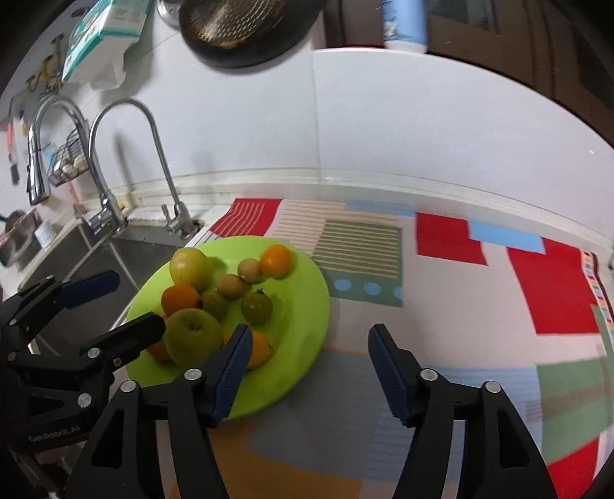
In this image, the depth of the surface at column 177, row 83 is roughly 0.278 meters.
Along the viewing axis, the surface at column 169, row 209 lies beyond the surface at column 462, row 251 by 0.178 meters.
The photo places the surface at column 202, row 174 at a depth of 0.407 meters.
